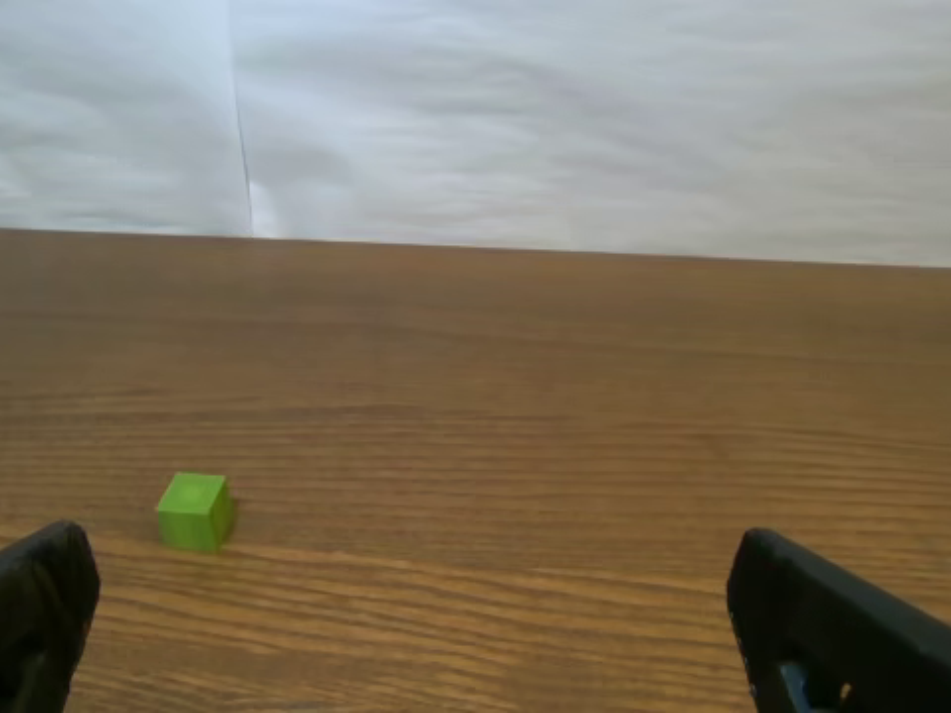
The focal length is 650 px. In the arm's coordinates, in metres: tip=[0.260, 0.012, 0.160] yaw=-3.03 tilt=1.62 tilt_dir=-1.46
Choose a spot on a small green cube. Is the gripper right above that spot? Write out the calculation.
Small green cube: at (195, 508)
Spot straight below the gripper: below the image
Offset right in the image ≈ -0.114 m
Offset up in the image ≈ 0.150 m
Image right, in the arm's axes = (cos(yaw), sin(yaw)) = (cos(-3.03), sin(-3.03)) = (-0.994, -0.111)
Image up, in the arm's axes = (-sin(yaw), cos(yaw)) = (0.111, -0.994)
Move = offset right × image right + offset up × image up = -0.114 × (-0.994, -0.111) + 0.150 × (0.111, -0.994) = (0.130, -0.136) m
New position = tip + move = (0.260, 0.012) + (0.130, -0.136) = (0.390, -0.124) m
Distance to move = √(0.130² + (-0.136)²) = 0.188 m
Lined up (within 0.02 m)? 0.188 ≥ 0.02, so no
